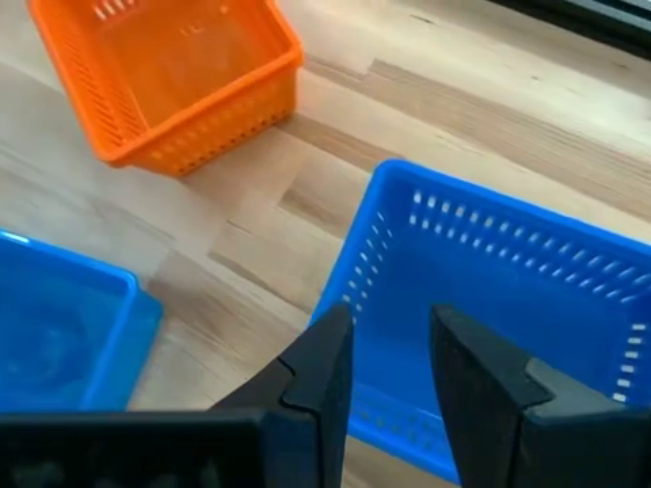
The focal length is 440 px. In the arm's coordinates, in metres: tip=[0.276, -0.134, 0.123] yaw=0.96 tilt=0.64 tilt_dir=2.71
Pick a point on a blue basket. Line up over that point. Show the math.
Blue basket: at (548, 326)
Where the gripper would land: (404, 345)
Gap right in the image ≈ 0.075 m
Gap up in the image ≈ 0.010 m
Image right, in the arm's axes = (cos(yaw), sin(yaw)) = (cos(0.96), sin(0.96)) = (0.574, 0.819)
Image up, in the arm's axes = (-sin(yaw), cos(yaw)) = (-0.819, 0.574)
Move = gap right × image right + gap up × image up = 0.075 × (0.574, 0.819) + 0.010 × (-0.819, 0.574) = (0.035, 0.067) m
Goal = tip + move = (0.276, -0.134) + (0.035, 0.067) = (0.311, -0.067) m
Length of the move = √(0.035² + 0.067²) = 0.076 m
Lined up before the move (within 0.02 m)? 0.076 ≥ 0.02, so no
